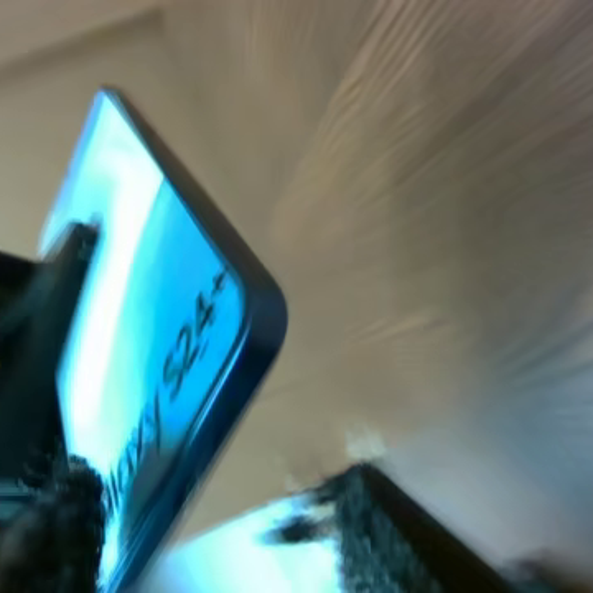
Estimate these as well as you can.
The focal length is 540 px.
- the phone approach depth from the jaw tips: 1.3 cm
- Vertical end effector aim correction toward the phone (wrist cam): up
